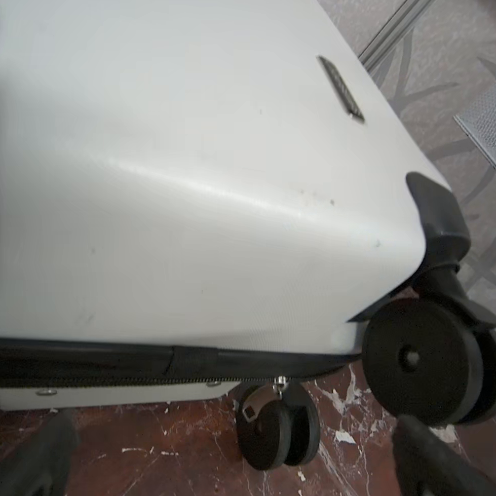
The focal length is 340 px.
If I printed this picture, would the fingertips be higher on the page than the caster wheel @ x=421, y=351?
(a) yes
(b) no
b
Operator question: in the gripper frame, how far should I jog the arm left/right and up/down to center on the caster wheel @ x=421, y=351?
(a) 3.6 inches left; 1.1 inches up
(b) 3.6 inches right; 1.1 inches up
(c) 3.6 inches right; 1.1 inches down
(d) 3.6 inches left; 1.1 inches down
c
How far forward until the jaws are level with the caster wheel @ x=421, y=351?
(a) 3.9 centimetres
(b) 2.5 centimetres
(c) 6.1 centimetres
c
